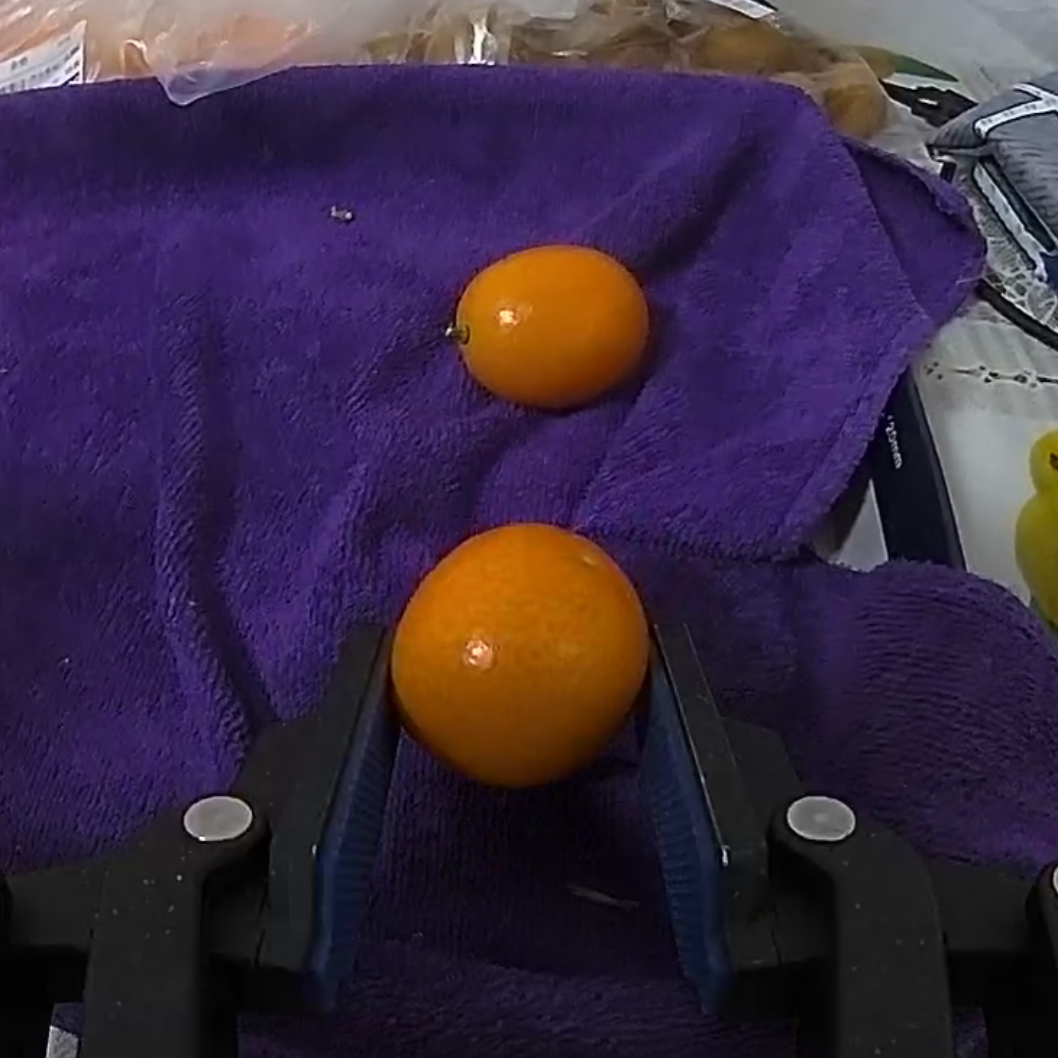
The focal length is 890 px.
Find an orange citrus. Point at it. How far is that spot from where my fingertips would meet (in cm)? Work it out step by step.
Where the fingertips would meet: pixel (526, 669), depth: about 12.9 cm
Orange citrus: pixel (520, 656), depth: about 9.9 cm
Forward = object depth - fingertip depth = 9.9 - 12.9 = -3.0 cm
Right of the fingertips: about -0.1 cm
Down from the fingertips: about -1.0 cm
Distance = sqrt(forward^2 + right^2 + down^2) = sqrt((-3.0)^2 + (-0.1)^2 + (-1.0)^2) = 3.2 cm
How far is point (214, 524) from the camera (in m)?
0.156
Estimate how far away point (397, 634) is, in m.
0.109
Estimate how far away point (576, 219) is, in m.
0.204
